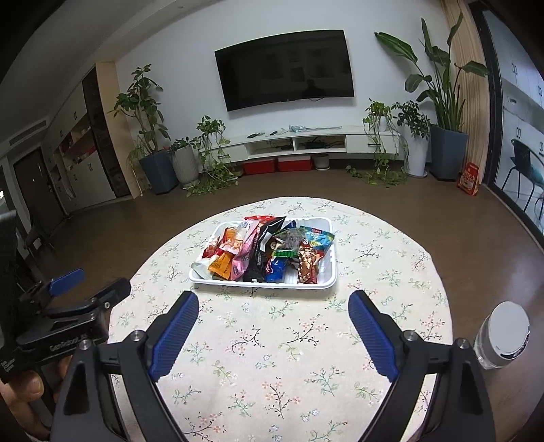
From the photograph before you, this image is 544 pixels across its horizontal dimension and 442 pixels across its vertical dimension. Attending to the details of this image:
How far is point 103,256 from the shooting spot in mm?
1513

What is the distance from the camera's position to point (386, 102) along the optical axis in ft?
5.008

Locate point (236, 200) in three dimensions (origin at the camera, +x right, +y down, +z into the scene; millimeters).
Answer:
(-316, -315, 1778)

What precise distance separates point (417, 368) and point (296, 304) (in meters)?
0.285

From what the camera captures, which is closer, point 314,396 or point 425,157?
point 314,396

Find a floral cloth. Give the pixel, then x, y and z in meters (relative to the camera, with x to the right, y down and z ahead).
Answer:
[272,357], at (-0.001, 0.171, 0.261)

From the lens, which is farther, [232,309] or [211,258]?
[211,258]

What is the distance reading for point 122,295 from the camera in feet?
0.461

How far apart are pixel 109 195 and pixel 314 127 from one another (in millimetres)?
3271

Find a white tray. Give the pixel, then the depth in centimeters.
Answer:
(325, 282), 33.3 centimeters

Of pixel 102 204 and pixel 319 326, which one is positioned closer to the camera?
pixel 319 326

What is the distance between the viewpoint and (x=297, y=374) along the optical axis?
0.234 meters

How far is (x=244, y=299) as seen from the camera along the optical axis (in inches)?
13.87

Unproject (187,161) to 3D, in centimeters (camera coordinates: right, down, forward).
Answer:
(-94.5, -83.0, 208.1)

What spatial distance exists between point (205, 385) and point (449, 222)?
1.596m

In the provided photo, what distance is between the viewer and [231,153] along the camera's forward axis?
6.411 ft

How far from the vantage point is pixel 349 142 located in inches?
64.63

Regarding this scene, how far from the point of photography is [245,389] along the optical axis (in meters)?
0.223

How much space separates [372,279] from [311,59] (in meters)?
2.084

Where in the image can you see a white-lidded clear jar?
[503,334]
